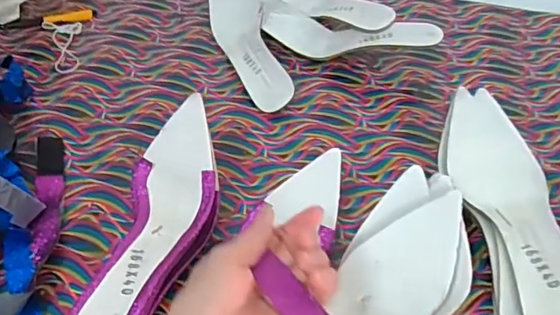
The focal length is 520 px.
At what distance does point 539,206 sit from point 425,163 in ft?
0.411

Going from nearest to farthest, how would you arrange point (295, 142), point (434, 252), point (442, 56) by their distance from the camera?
point (434, 252), point (295, 142), point (442, 56)

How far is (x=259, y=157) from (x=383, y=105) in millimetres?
180

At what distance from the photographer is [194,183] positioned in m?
0.480

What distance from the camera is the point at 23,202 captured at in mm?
475

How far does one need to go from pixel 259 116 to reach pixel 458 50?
31.4 centimetres

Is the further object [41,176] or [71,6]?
[71,6]

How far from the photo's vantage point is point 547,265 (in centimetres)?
45.7

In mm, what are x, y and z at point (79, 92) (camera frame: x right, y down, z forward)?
(-256, -83, 641)

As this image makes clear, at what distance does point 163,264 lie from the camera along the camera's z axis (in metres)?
0.428

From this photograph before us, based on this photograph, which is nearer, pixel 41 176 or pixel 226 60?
pixel 41 176

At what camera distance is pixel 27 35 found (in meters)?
0.721

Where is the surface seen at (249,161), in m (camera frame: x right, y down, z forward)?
(-0.034, 0.005, 0.575)

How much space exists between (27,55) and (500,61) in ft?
2.139

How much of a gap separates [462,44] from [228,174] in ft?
1.359

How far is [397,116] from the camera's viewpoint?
2.104ft

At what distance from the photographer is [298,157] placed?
588 millimetres

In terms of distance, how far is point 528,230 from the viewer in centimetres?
48.2

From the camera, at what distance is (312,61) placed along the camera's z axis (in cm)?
71.2

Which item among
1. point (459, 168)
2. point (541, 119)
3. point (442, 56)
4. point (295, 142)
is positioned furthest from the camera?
point (442, 56)

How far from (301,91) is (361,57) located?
119mm

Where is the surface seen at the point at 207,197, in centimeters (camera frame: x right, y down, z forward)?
(-6.8, 3.7, 47.8)

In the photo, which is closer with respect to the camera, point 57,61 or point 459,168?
point 459,168
